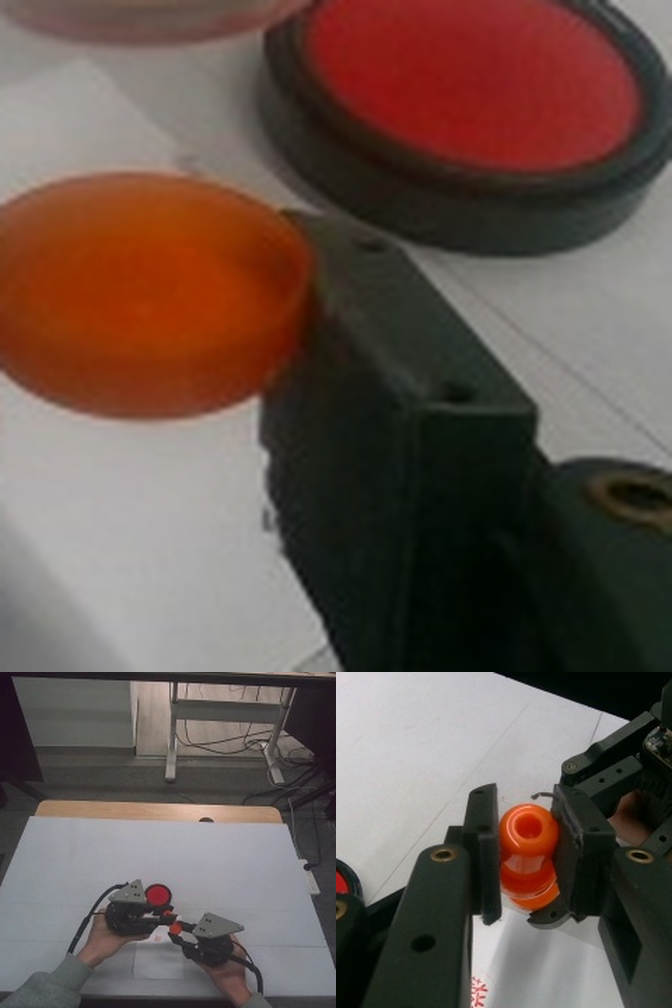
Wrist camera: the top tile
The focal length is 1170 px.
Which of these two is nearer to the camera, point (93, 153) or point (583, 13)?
point (93, 153)

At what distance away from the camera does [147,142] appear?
0.196 m

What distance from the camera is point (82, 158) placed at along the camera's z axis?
0.623 ft

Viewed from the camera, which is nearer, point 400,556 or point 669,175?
point 400,556

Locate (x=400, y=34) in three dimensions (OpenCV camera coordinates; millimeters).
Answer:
(11, -52, 209)

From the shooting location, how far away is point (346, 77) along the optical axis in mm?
198

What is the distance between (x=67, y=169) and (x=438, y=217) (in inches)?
2.31

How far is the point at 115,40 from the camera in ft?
0.251

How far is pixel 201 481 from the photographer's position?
15.7 cm

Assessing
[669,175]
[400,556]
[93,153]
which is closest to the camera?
[400,556]

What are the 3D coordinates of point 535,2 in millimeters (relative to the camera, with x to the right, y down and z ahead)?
(34, -60, 222)

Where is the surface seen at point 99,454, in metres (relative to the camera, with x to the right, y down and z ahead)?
(-0.031, 0.016, 0.155)

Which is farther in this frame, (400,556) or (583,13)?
(583,13)

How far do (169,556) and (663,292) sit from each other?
9.3cm

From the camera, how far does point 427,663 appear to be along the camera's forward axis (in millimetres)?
75

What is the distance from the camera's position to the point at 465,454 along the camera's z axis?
7.2 centimetres

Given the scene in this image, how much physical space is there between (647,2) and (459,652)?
204mm

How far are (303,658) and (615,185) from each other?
91 millimetres

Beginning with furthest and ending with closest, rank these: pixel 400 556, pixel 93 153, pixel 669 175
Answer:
pixel 669 175 → pixel 93 153 → pixel 400 556

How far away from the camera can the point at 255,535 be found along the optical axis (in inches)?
6.06

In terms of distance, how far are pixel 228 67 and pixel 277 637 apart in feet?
0.356

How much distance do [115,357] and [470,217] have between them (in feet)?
0.395

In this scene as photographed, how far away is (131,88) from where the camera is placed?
0.203 m
